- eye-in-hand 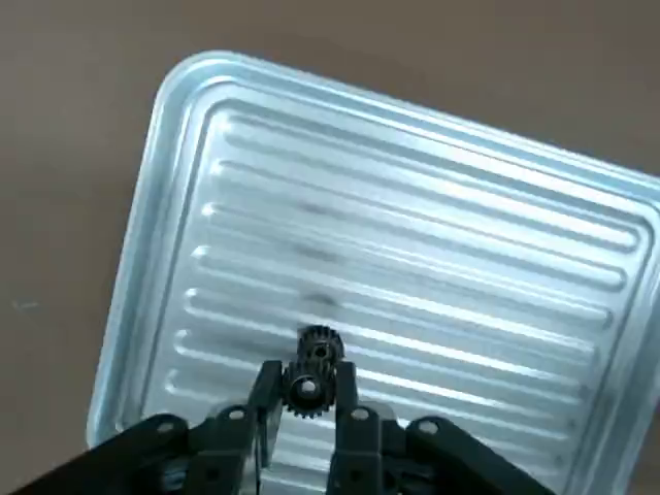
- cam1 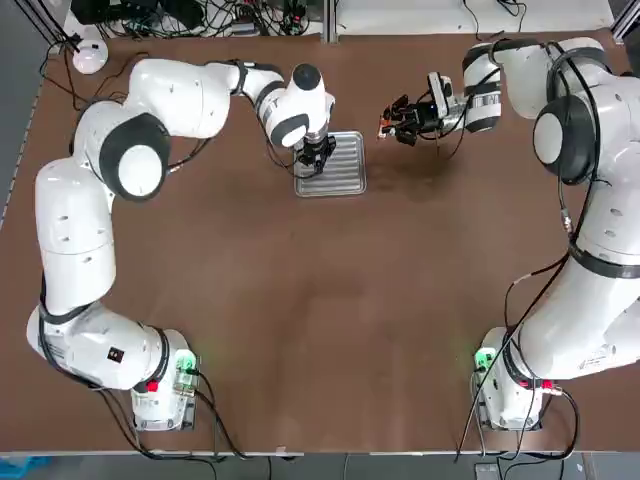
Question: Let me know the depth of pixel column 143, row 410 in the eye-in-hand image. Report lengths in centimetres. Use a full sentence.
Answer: Pixel column 143, row 410 in the eye-in-hand image appears at a camera distance of 19 centimeters.

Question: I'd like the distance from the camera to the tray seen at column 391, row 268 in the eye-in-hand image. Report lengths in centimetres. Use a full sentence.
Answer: The estimated depth of the tray seen at column 391, row 268 in the eye-in-hand image from the camera is 19 centimeters.

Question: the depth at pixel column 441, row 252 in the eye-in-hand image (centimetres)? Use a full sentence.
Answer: The depth of pixel column 441, row 252 in the eye-in-hand image is 19 centimeters.

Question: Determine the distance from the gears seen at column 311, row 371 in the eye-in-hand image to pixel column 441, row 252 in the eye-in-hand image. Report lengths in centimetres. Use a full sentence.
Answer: distance from the gears seen at column 311, row 371 in the eye-in-hand image to pixel column 441, row 252 in the eye-in-hand image is roughly 8 centimeters

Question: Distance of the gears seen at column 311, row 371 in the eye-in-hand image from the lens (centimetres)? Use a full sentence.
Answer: From where the picture was taken, the gears seen at column 311, row 371 in the eye-in-hand image is about 15 centimeters away.

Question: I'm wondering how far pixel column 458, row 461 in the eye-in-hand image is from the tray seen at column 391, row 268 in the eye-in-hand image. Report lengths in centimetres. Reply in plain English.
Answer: Straight-line distance, the tray seen at column 391, row 268 in the eye-in-hand image to pixel column 458, row 461 in the eye-in-hand image: 10 centimeters.

